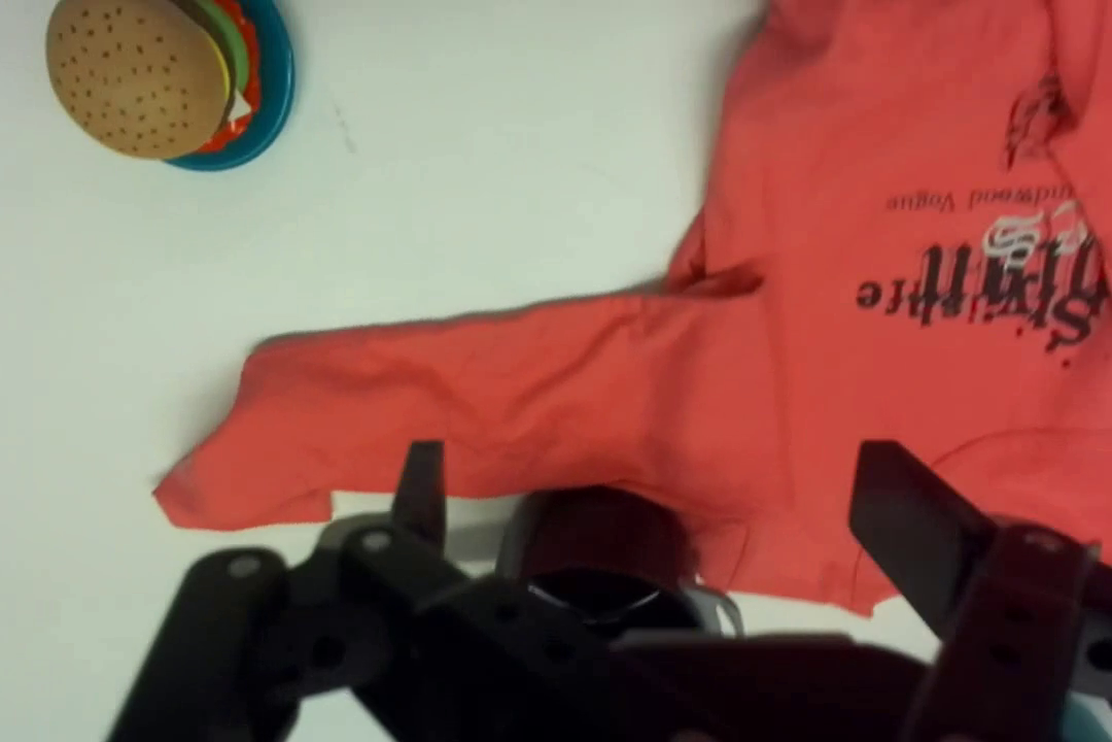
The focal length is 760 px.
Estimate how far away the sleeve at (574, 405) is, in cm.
40.0
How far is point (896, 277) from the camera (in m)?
0.366
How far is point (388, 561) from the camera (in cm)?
11.1
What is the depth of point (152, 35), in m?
0.282
